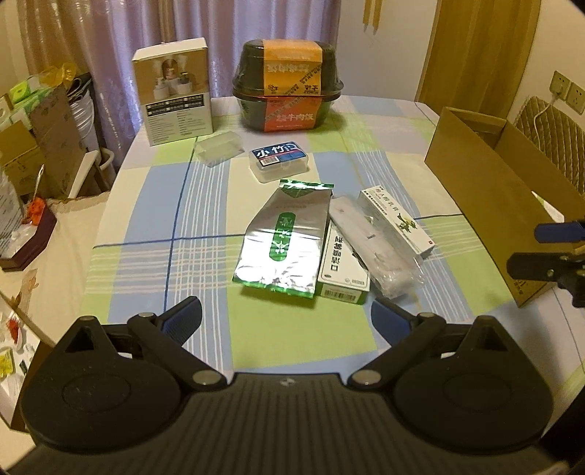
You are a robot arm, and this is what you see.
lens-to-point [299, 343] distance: 0.258 m
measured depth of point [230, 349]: 0.249 m
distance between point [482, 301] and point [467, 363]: 0.319 m
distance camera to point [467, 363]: 0.056 m
